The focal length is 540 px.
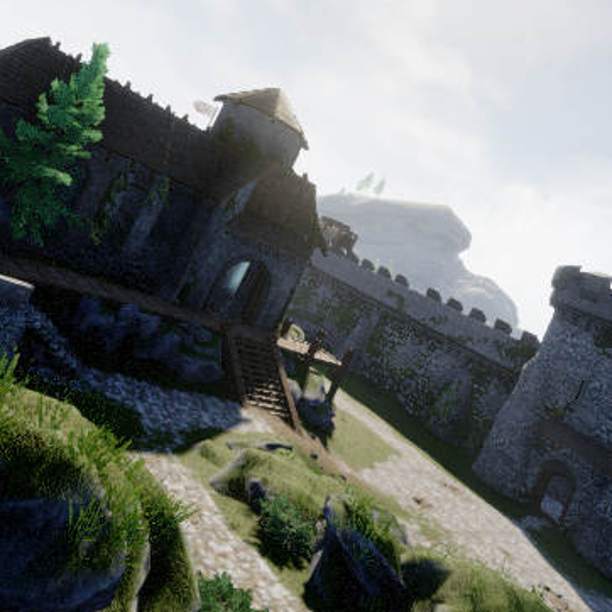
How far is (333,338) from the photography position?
6133 centimetres

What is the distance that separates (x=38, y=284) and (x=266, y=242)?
11348 mm

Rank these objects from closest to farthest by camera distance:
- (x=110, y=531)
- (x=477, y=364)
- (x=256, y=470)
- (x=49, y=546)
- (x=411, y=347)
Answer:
(x=49, y=546) < (x=110, y=531) < (x=256, y=470) < (x=477, y=364) < (x=411, y=347)

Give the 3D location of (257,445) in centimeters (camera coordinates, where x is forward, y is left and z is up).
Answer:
(2115, 166, -491)

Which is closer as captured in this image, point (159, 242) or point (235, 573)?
point (235, 573)

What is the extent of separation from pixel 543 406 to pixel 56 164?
34863mm

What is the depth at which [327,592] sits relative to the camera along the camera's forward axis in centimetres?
1393

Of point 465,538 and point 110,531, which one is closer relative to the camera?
point 110,531

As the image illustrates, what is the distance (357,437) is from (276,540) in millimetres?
20989

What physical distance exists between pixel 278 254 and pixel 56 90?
13.5 metres

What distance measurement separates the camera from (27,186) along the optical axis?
2259 cm

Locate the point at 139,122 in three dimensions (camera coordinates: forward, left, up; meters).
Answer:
(27.95, 8.68, 9.71)

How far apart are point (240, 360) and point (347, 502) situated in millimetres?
12990

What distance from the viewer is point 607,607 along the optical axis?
28885 millimetres

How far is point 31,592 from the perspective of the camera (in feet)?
23.0

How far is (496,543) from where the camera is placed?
2953 centimetres

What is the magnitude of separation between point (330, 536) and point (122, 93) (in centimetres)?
2328

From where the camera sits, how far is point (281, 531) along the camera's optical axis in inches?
594

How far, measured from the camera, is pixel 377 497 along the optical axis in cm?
2803

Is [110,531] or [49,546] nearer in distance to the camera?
[49,546]

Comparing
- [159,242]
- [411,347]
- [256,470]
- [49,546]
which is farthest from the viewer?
[411,347]

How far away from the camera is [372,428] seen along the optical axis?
39.9 metres

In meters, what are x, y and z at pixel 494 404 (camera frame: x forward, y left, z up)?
(45.77, -15.81, -7.95)
